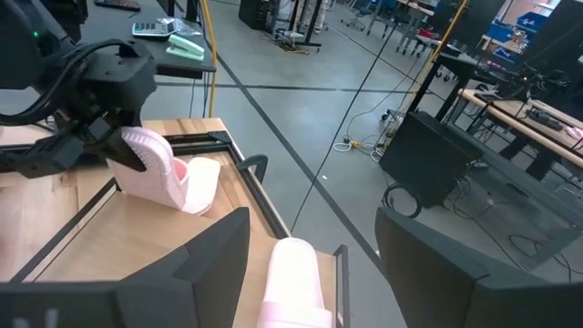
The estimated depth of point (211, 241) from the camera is 7.6 cm.
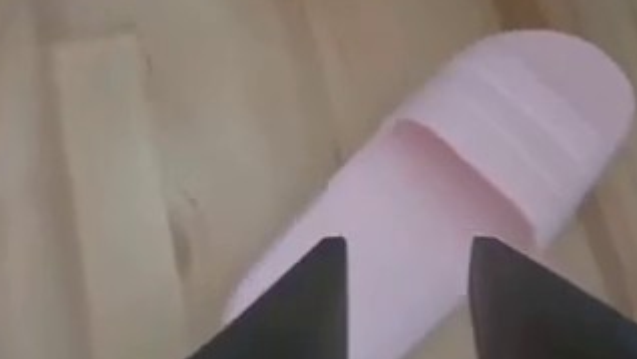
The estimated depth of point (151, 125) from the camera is 32.9 cm.
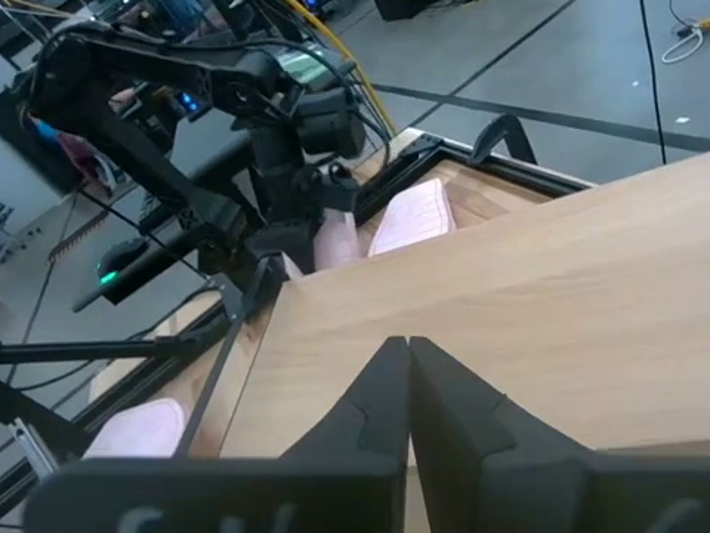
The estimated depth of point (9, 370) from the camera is 67.9 cm.
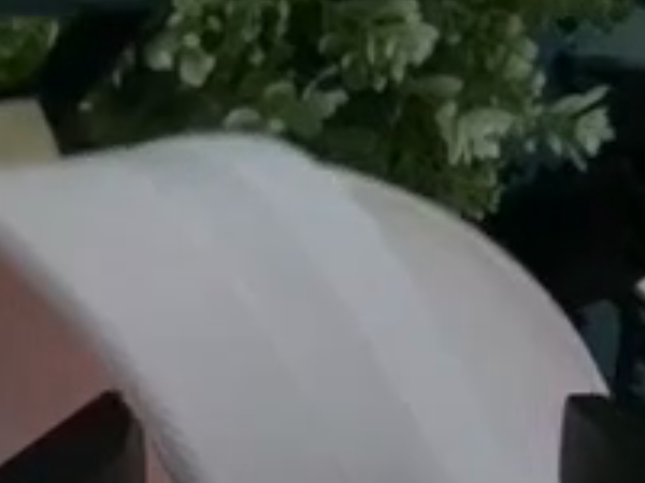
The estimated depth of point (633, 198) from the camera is 43.2 cm.
